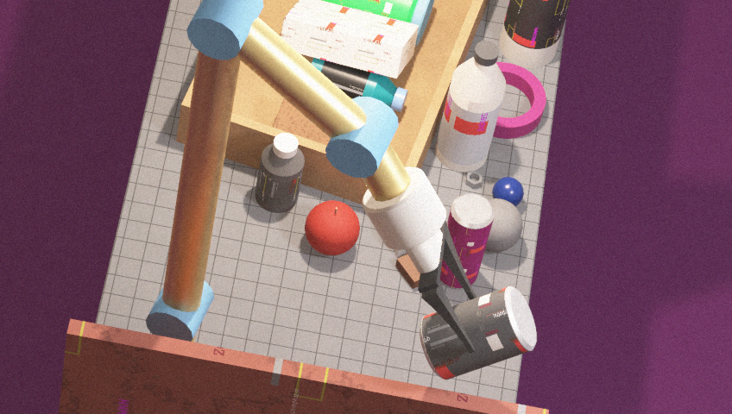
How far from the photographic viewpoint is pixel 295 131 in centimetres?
399.4

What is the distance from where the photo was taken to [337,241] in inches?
153.07

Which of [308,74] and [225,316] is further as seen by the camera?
[225,316]

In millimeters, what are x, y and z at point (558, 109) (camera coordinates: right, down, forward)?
(308, -156, 5099)

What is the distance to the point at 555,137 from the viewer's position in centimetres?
506.4

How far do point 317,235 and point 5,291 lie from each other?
38.81 inches

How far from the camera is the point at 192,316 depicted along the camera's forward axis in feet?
11.857

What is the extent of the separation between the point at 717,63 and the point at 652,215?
34.6 cm

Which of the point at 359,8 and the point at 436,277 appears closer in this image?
the point at 436,277

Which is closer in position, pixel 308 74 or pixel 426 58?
pixel 308 74

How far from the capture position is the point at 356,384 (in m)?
3.491

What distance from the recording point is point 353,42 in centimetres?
400.4

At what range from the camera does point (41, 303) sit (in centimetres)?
474.4

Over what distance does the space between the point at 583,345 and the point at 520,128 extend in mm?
834

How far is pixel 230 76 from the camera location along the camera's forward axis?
3274 mm

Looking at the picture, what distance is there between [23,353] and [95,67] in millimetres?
556

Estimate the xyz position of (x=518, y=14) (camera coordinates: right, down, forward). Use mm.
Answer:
(196, -248, 4086)
